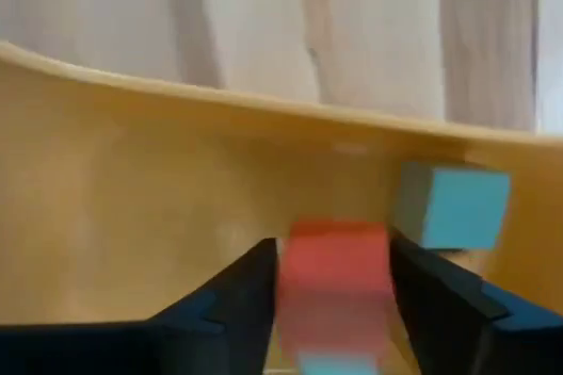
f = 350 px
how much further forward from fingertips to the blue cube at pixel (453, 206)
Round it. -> Around 2 centimetres.
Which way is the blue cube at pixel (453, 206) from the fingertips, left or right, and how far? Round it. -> Right 4 centimetres.
